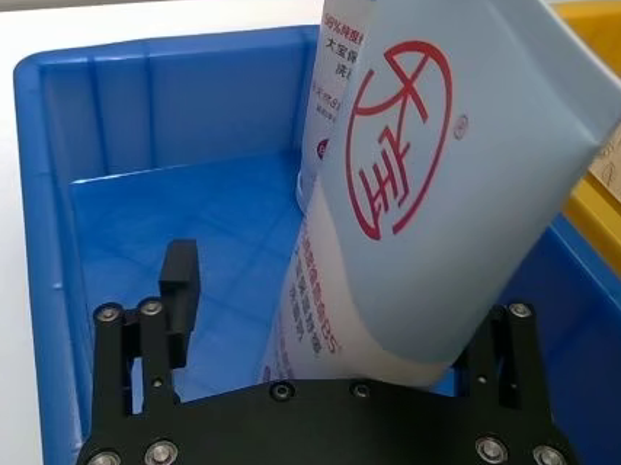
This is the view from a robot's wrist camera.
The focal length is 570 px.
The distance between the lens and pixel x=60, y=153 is 24cm.
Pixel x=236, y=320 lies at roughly 24cm from the camera.
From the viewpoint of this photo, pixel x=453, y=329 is 11cm away.
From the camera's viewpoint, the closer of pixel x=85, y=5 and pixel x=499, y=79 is pixel x=499, y=79.
